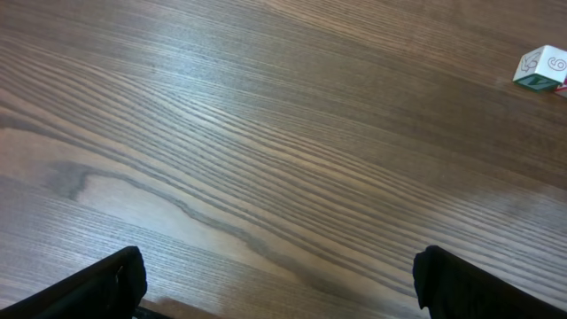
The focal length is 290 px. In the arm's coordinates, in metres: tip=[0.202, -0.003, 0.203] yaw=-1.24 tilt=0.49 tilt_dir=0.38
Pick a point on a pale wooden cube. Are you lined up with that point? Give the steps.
Pale wooden cube: pixel (540, 74)
Spot straight below the gripper: (289, 198)
Offset right in the picture ≈ 0.245 m
Offset up in the picture ≈ 0.126 m
Picture right, in the arm's axes = (cos(yaw), sin(yaw)) = (cos(-1.24), sin(-1.24)) = (0.325, -0.946)
Picture up, in the arm's axes = (-sin(yaw), cos(yaw)) = (0.946, 0.325)
Move = offset right * picture right + offset up * picture up = 0.245 * (0.325, -0.946) + 0.126 * (0.946, 0.325) = (0.199, -0.191) m
Target = tip + move = (0.202, -0.003) + (0.199, -0.191) = (0.401, -0.194) m
Distance to move = sqrt(0.199^2 + (-0.191)^2) = 0.276 m
Lined up (within 0.02 m)? 0.276 >= 0.02, so no
